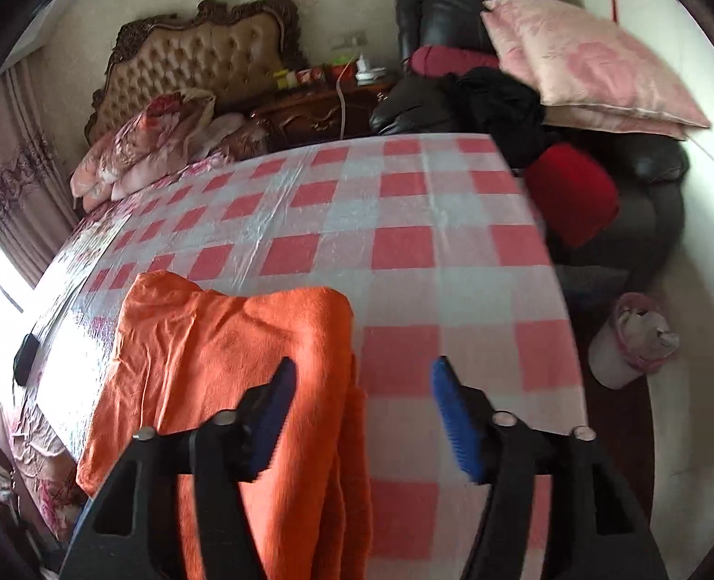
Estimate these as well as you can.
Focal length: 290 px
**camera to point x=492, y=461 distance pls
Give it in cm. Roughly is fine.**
6 centimetres from the camera.

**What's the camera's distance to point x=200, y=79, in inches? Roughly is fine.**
About 43 inches from the camera.

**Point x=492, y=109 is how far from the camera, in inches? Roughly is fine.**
Around 19 inches.

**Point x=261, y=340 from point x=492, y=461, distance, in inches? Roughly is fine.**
Roughly 6 inches in a straight line.

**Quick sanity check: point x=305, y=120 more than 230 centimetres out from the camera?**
No

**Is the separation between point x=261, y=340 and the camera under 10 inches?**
Yes

